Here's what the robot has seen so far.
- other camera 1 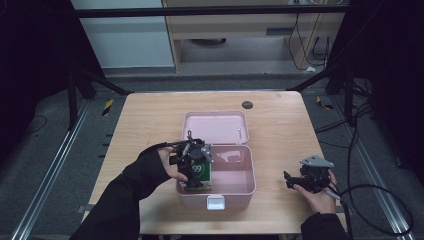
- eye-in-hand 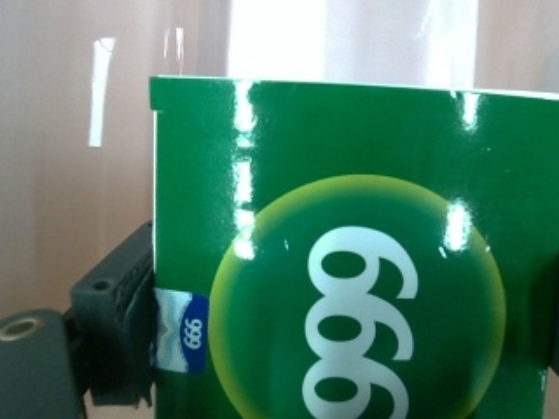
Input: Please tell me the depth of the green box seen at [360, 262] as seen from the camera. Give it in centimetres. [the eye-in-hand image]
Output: about 7.1 cm
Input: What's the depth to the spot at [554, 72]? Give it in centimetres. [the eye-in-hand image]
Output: about 19.0 cm
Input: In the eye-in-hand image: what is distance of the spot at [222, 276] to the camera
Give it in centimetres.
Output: about 7.4 cm
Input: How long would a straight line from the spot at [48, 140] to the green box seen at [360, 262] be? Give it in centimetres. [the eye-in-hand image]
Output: about 20.4 cm
